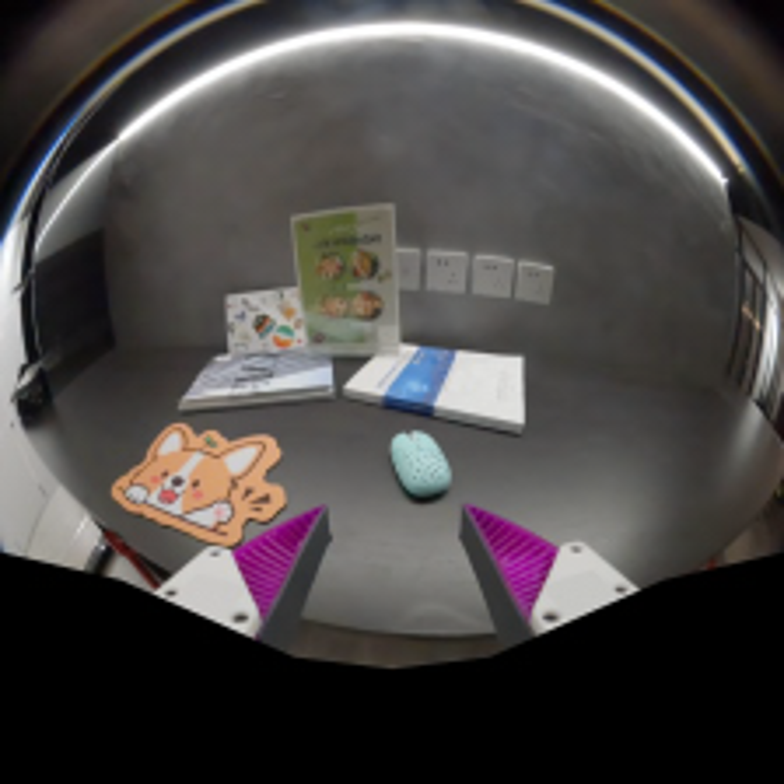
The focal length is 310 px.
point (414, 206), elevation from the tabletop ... 0.334 m
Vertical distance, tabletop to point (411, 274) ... 0.181 m
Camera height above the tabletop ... 0.274 m
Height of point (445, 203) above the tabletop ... 0.344 m
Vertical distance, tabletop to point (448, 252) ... 0.234 m
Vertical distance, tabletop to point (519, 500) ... 0.000 m
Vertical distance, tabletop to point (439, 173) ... 0.416 m
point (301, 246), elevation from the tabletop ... 0.251 m
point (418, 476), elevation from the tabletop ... 0.029 m
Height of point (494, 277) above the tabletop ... 0.189 m
